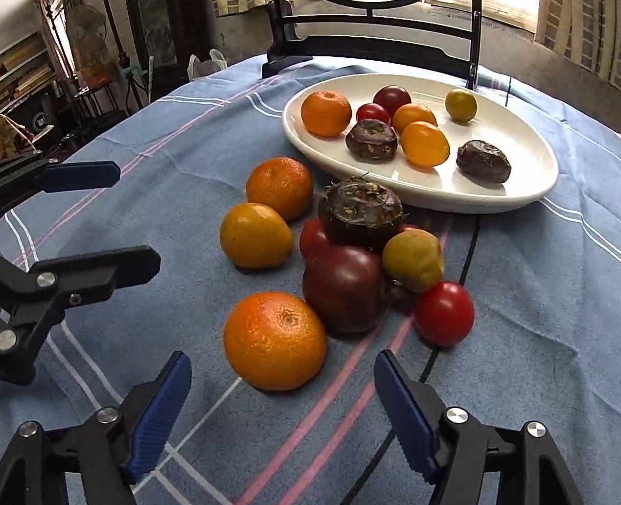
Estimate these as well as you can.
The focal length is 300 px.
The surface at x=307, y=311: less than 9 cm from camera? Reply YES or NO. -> NO
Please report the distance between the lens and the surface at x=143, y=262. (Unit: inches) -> Close to 4.2 in.
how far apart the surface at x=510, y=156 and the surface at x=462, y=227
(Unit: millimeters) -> Straight line: 132 mm.
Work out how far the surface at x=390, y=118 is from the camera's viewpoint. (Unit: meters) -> I'd estimate 0.256 m.
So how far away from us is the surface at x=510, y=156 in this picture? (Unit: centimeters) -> Depth: 23.4 cm.
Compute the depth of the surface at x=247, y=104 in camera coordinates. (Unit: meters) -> 0.329 m from the camera.
